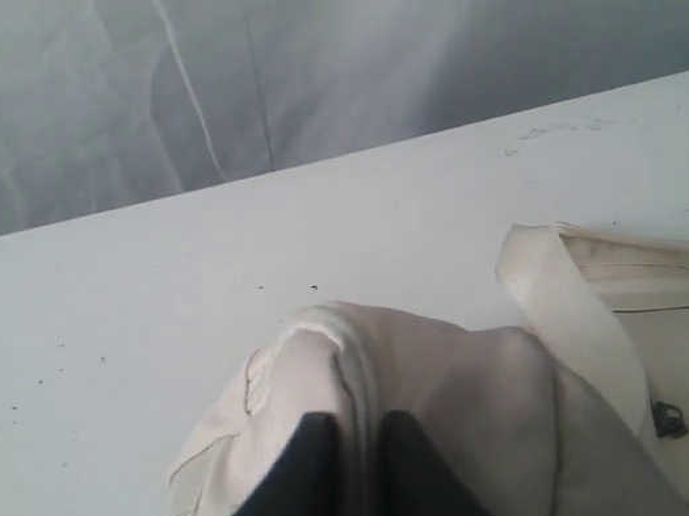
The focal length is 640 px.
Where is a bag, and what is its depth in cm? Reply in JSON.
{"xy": [659, 322], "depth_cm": 32.8}
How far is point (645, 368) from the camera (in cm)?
31.1
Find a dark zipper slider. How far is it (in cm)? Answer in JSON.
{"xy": [668, 419], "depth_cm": 29.5}
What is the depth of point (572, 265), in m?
0.363
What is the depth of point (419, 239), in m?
0.425
